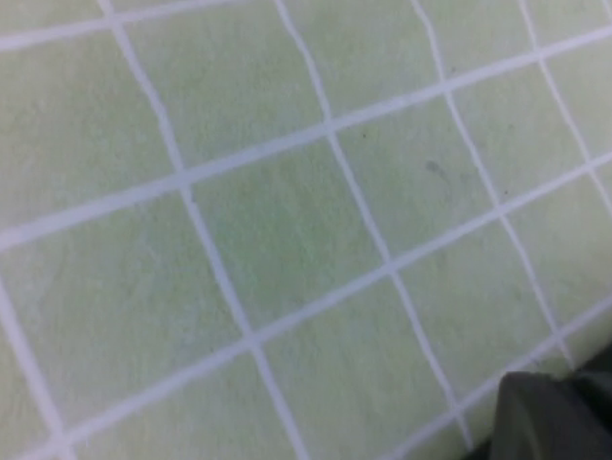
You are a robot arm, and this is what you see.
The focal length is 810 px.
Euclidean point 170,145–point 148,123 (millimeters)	7
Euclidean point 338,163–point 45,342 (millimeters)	90
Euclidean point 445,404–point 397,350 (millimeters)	19
